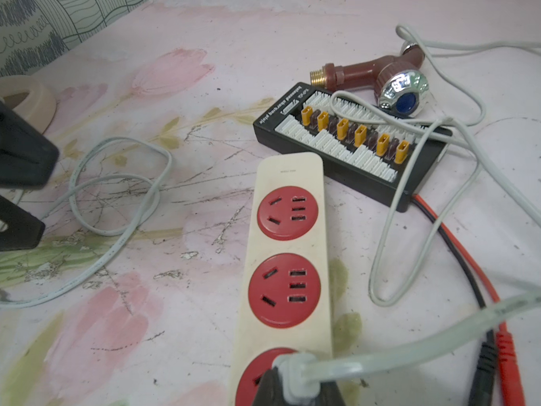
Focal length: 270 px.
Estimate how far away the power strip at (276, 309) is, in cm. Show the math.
Actual size ≈ 4.6 cm
Edge pixels: (240, 305), (330, 317)
Apparent size = sqrt((330 - 240)^2 + (317 - 305)^2) = 91 px
Depth = focal length * actual size / apparent size = 270 * 4.6 / 91 = 13.6 cm
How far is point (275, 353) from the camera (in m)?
0.118
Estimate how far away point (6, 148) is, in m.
0.080
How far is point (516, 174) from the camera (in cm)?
18.6
